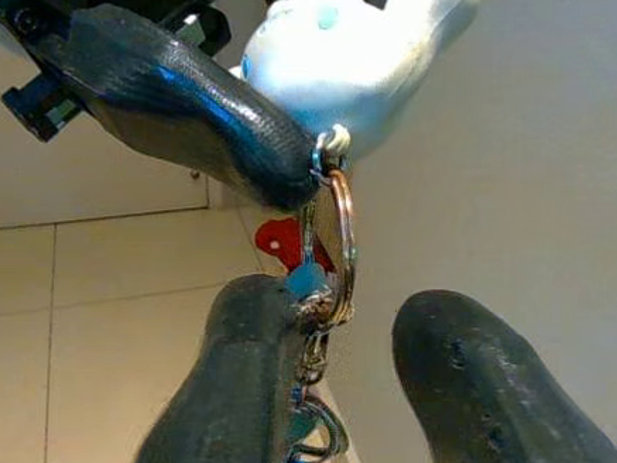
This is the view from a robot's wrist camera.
Determine whether the surface at 256,143 is positioned at a distance of less than 1.5 inches from the camera.
=> nope
Length of the straight line joining the surface at 530,386 and the surface at 573,407? Report lengths in inches. Number only.
=> 0.2
How far into the scene is the surface at 425,45, counting from the camera? Report lengths in inches. Number only.
=> 3.8
Need to know the nearer one: the surface at 530,386 or the surface at 446,37.
=> surface at 530,386
Find the distance between the surface at 425,45 and the surface at 151,95. Report lengths in inches. Number only.
=> 1.8
Say how far the surface at 612,281 is from the surface at 446,37. Report lengths in inches. Number only.
=> 16.9
Find which of the surface at 612,281 and the surface at 573,407 lies farther from the camera.
=> surface at 612,281
How far does the surface at 151,95 lie from the point of view of this shot? Report lengths in inches. Number only.
=> 3.8
